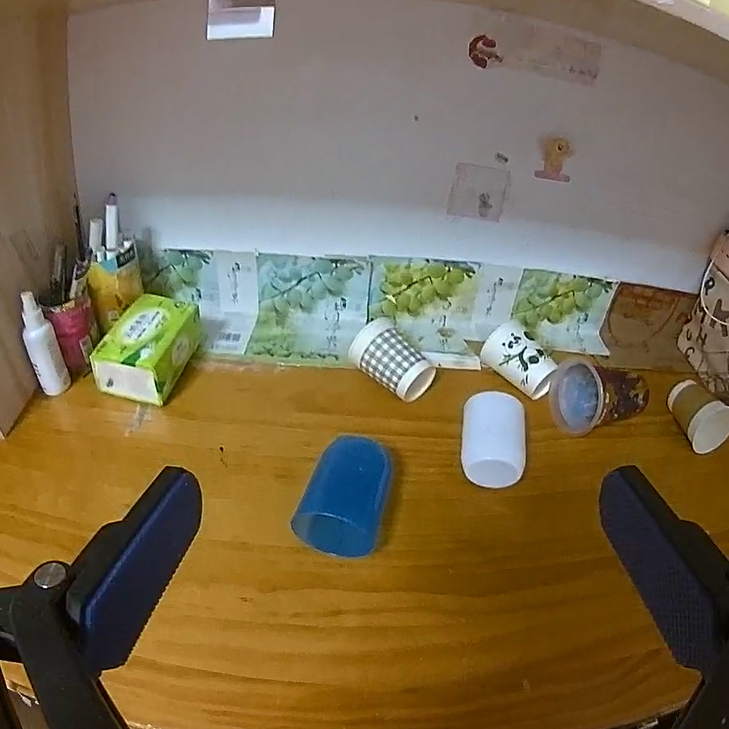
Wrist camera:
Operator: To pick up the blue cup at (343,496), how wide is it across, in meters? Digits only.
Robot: 0.070
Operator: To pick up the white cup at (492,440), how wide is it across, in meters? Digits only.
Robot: 0.064
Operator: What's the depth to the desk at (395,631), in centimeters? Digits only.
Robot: 32.2
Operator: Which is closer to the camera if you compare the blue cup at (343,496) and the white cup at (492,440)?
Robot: blue cup
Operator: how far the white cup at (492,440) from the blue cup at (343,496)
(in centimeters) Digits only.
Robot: 15.5
